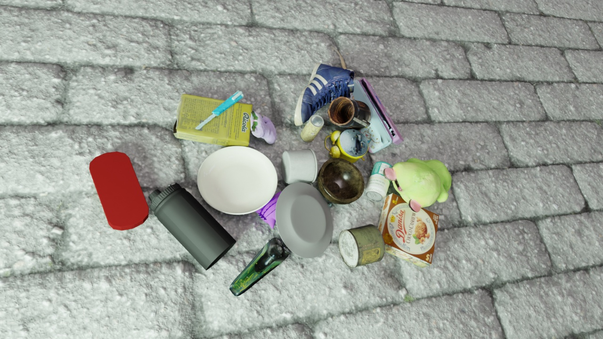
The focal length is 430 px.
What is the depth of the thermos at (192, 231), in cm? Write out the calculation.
Edges: (156, 189), (221, 257)
True size across the line of sight ≈ 19.9 cm
Size in the image = √((221 - 156)² + (257 - 189)²) = 94 px
Depth = focal length · true size / size in the image = 430 · 19.9 / 94 = 91.0 cm
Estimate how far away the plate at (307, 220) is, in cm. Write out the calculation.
Edges: (304, 182), (304, 257)
True size across the line of sight ≈ 17.4 cm
Size in the image = 257 - 182 = 75 px
Depth = focal length · true size / size in the image = 430 · 17.4 / 75 = 99.8 cm
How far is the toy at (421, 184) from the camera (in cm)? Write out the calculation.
Edges: (386, 177), (451, 178)
True size across the line of sight ≈ 16.9 cm
Size in the image = √((451 - 386)² + (178 - 177)²) = 65 px
Depth = focal length · true size / size in the image = 430 · 16.9 / 65 = 111.8 cm
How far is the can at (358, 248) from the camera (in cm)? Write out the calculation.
Edges: (339, 251), (383, 240)
True size across the line of sight ≈ 10.6 cm
Size in the image = √((383 - 339)² + (251 - 240)²) = 45 px
Depth = focal length · true size / size in the image = 430 · 10.6 / 45 = 101.3 cm
